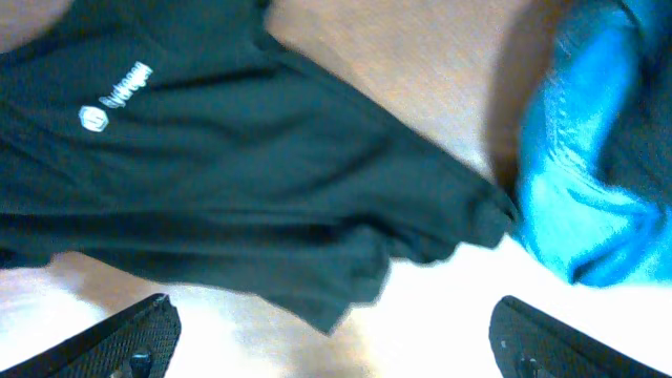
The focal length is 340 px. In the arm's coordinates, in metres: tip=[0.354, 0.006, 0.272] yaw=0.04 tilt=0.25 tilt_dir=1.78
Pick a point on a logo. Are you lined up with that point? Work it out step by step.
Logo: pixel (95, 120)
Spot straight below the gripper: (345, 175)
Gap right in the image ≈ -0.263 m
Gap up in the image ≈ 0.056 m
Image right, in the arm's axes = (cos(yaw), sin(yaw)) = (cos(0.04), sin(0.04)) = (0.999, 0.040)
Image up, in the arm's axes = (-sin(yaw), cos(yaw)) = (-0.040, 0.999)
Move = gap right · image right + gap up · image up = -0.263 · (0.999, 0.040) + 0.056 · (-0.040, 0.999) = (-0.265, 0.045) m
Target = tip + move = (0.354, 0.006) + (-0.265, 0.045) = (0.089, 0.051) m
Distance to move = √((-0.265)² + 0.045²) = 0.269 m
Lined up (within 0.02 m)? 0.269 ≥ 0.02, so no
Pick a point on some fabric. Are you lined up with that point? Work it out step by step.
Fabric: pixel (206, 166)
Spot straight below the gripper: (345, 175)
Gap right in the image ≈ -0.150 m
Gap up in the image ≈ 0.007 m
Image right, in the arm's axes = (cos(yaw), sin(yaw)) = (cos(0.04), sin(0.04)) = (0.999, 0.040)
Image up, in the arm's axes = (-sin(yaw), cos(yaw)) = (-0.040, 0.999)
Move = gap right · image right + gap up · image up = -0.150 · (0.999, 0.040) + 0.007 · (-0.040, 0.999) = (-0.150, 0.001) m
Target = tip + move = (0.354, 0.006) + (-0.150, 0.001) = (0.204, 0.007) m
Distance to move = √((-0.150)² + 0.001²) = 0.150 m
Lined up (within 0.02 m)? 0.150 ≥ 0.02, so no
